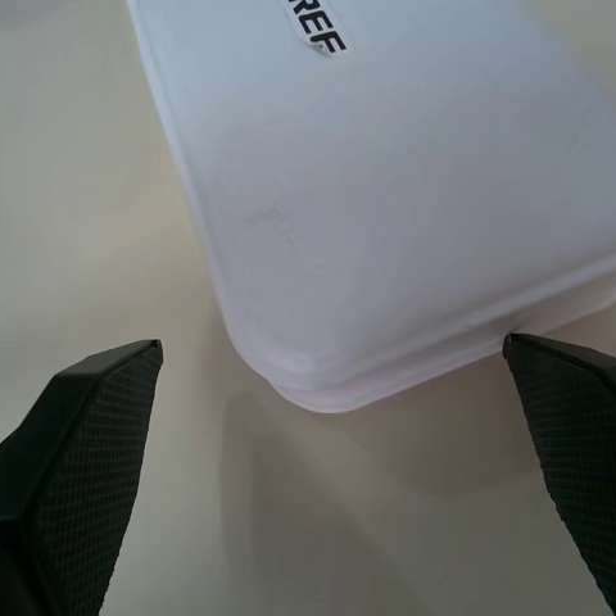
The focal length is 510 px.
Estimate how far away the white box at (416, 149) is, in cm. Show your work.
Actual span ≈ 8.6 cm
Opposite edges: (196, 219), (604, 90)
Span in the image = √((604 - 196)² + (219 - 90)²) = 428 px
Depth = focal length · actual span / span in the image = 510 · 8.6 / 428 = 10.2 cm
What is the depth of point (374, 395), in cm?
10.4
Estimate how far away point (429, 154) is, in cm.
9.9
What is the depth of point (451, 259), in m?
0.088
